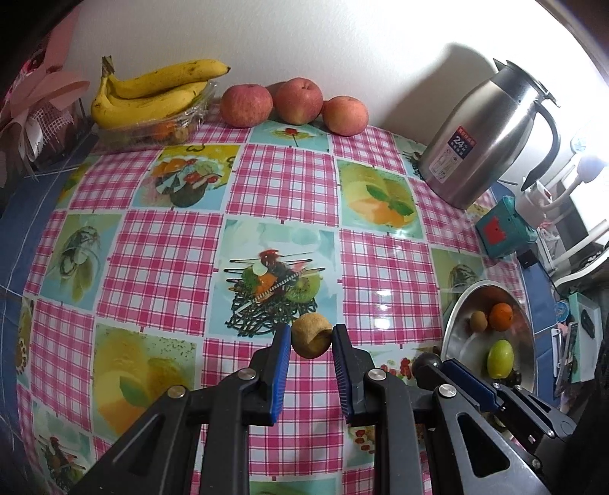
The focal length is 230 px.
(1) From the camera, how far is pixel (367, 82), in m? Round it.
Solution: That's 0.29 meters.
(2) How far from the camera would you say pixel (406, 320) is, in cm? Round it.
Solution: The depth is 22 centimeters.
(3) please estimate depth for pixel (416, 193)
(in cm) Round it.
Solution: I'd estimate 31 centimeters.
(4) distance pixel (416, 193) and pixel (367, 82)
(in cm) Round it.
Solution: About 21 centimeters, straight-line.
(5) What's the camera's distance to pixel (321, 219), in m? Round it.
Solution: I'd say 0.25 meters.
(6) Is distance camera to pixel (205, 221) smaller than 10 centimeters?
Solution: No.
